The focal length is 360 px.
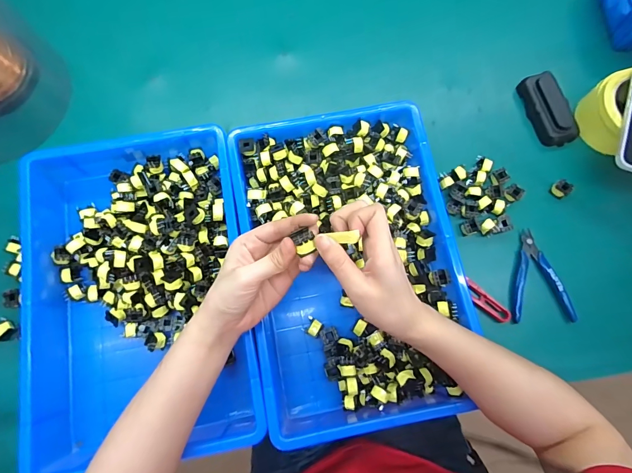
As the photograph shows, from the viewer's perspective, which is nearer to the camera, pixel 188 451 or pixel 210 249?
pixel 188 451

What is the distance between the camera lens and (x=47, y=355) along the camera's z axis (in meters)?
0.400

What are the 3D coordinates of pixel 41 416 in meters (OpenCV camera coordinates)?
(-0.290, 0.190, 0.376)

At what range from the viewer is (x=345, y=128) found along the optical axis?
1.528 ft

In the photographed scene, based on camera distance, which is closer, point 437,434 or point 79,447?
point 79,447

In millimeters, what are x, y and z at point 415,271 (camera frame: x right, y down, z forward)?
(119, 42, 428)

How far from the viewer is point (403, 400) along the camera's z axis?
402 millimetres

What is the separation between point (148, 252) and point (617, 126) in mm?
595

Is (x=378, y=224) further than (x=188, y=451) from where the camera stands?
No

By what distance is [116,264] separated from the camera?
1.327ft

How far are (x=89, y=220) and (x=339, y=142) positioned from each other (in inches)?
12.41

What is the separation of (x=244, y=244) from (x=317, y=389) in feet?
0.693

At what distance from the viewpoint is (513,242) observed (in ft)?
1.575

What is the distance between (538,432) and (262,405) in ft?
0.872

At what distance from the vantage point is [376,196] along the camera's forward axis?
430 mm

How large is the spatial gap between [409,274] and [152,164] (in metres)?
0.353

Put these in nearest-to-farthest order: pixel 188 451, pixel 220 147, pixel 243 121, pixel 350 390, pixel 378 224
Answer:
pixel 378 224
pixel 188 451
pixel 350 390
pixel 220 147
pixel 243 121

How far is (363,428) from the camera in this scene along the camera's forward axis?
0.372 meters

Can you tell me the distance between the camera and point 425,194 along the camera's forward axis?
17.30 inches

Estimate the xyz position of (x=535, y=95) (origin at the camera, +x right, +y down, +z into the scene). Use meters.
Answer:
(0.308, -0.198, 0.500)

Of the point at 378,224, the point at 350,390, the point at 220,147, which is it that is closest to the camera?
the point at 378,224

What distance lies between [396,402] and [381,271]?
18.7 centimetres

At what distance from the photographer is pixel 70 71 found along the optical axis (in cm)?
52.0
